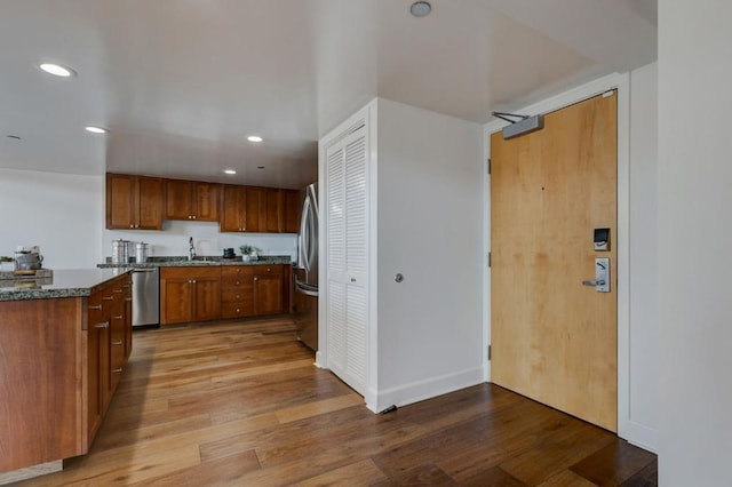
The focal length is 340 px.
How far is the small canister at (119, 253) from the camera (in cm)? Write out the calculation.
Edge pixels: (121, 238), (121, 264)
Actual size ≈ 36.5 cm
Size in pixels = 264 - 238 = 26 px
Distance = focal length · actual size / size in pixels = 340 · 36.5 / 26 = 477.3 cm
